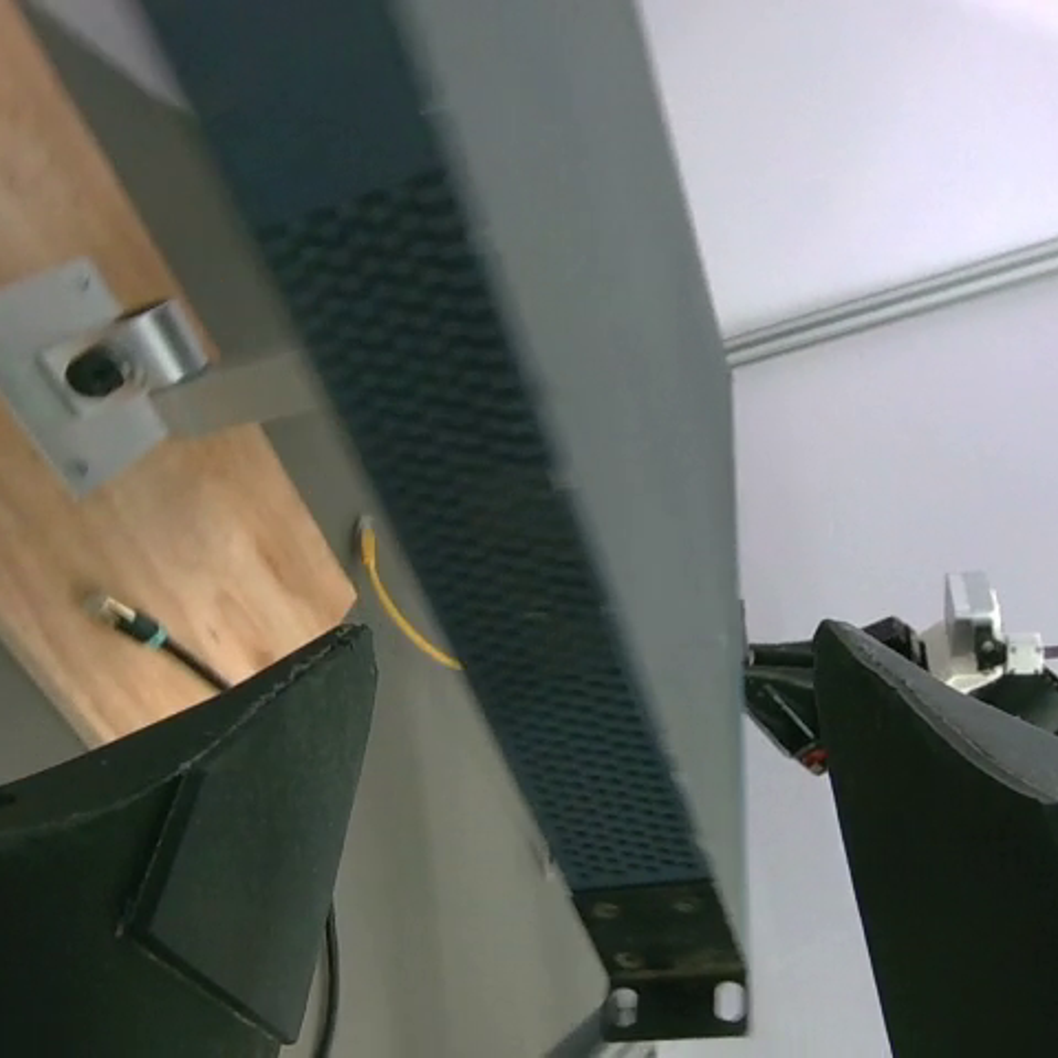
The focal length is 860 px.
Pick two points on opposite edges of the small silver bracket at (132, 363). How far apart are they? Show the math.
True size ≈ 9.8 cm
Edges: (96, 268), (161, 439)
Size in the image = sqrt((161 - 96)^2 + (439 - 268)^2) = 183 px
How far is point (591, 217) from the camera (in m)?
0.242
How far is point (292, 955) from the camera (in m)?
0.110
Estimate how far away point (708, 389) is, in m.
0.461
